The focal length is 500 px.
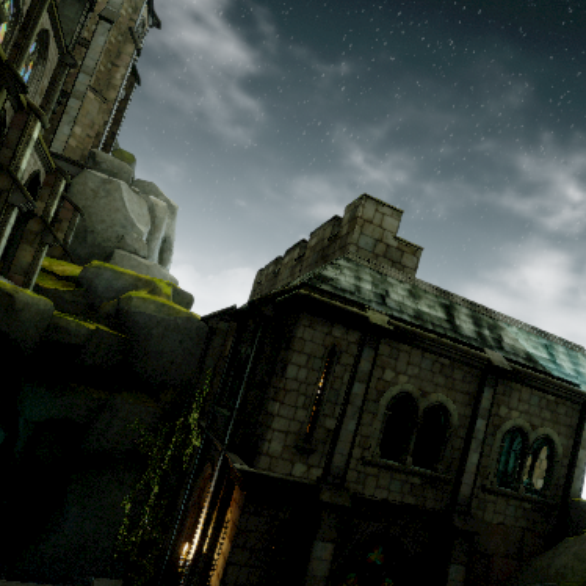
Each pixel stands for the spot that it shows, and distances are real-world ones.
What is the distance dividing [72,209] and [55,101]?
602cm

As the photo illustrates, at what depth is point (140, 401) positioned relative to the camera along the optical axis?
73.7 feet

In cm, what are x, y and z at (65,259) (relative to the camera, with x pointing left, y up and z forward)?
(1194, 156, 2948)

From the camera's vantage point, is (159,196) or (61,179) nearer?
(61,179)

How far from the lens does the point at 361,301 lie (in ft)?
41.2

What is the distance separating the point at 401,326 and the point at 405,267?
9.24 ft

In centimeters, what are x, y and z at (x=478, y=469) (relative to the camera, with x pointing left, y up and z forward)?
(-504, -478, 1254)

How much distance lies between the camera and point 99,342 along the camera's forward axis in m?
22.5

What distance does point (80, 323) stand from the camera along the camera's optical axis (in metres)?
21.2

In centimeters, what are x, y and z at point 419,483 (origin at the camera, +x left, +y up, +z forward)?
(-330, -496, 1222)

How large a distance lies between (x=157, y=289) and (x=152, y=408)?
641cm

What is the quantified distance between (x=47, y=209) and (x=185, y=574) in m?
17.4

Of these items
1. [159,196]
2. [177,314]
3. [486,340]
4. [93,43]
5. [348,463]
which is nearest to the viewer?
[348,463]

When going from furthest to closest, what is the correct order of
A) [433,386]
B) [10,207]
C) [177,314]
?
[177,314]
[10,207]
[433,386]

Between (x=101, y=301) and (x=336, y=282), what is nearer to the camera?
(x=336, y=282)

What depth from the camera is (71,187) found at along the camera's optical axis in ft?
106

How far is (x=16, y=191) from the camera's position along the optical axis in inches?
710

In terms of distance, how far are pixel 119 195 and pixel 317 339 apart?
24151 mm

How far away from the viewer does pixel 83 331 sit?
69.7ft

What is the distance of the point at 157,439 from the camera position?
21.6 meters

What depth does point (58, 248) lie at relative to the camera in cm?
2950

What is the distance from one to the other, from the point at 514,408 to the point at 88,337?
54.9ft
